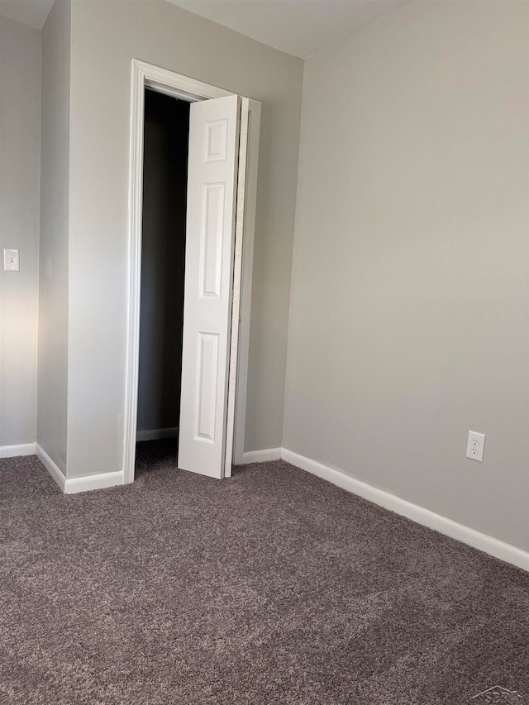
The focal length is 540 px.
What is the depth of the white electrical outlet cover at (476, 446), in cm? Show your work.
Edge pixels: (477, 432), (474, 461)
Physical size ≈ 13.1 cm
Apparent size = √((477 - 474)² + (461 - 432)²) = 29 px
Depth = focal length · physical size / apparent size = 540 · 13.1 / 29 = 243.9 cm
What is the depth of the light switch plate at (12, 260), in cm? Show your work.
Edge pixels: (11, 248), (11, 271)
Physical size ≈ 13.8 cm
Apparent size = 271 - 248 = 23 px
Depth = focal length · physical size / apparent size = 540 · 13.8 / 23 = 324.0 cm
